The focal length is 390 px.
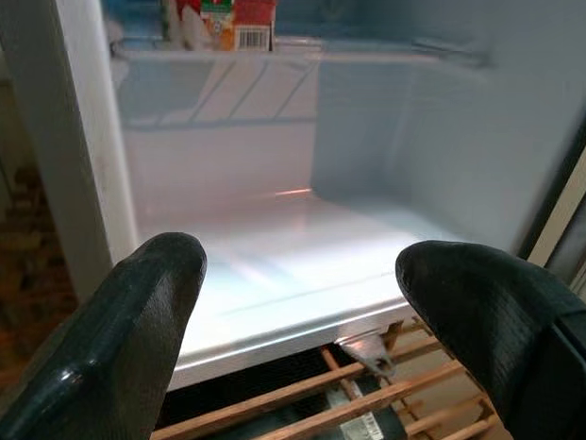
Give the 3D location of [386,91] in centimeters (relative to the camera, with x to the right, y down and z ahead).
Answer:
(11.1, -15.3, 45.6)

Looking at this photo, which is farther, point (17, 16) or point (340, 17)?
point (340, 17)

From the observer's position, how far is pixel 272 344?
12.05 inches

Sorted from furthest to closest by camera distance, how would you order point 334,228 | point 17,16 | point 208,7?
1. point 334,228
2. point 208,7
3. point 17,16

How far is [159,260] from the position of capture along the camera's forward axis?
0.079 meters

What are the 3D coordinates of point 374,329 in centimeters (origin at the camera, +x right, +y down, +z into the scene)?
(7.3, 9.8, 34.8)

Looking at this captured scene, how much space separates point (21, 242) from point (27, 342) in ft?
0.492

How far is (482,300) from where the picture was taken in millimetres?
74

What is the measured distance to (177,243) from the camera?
0.091 metres

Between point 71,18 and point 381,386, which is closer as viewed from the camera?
point 71,18

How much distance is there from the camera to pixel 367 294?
1.147 feet

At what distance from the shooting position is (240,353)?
0.979 ft

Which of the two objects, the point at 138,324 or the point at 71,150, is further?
the point at 71,150

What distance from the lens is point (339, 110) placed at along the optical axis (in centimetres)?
45.0

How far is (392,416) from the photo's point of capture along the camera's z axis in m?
0.438

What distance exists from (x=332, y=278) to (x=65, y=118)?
25.3cm

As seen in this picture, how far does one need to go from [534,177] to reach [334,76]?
225 millimetres

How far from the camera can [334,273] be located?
0.368 metres

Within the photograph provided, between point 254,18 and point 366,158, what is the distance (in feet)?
0.830

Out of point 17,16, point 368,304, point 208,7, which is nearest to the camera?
point 17,16

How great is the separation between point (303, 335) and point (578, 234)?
0.860ft

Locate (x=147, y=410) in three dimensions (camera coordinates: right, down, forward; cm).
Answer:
(-2.6, 3.5, 7.0)
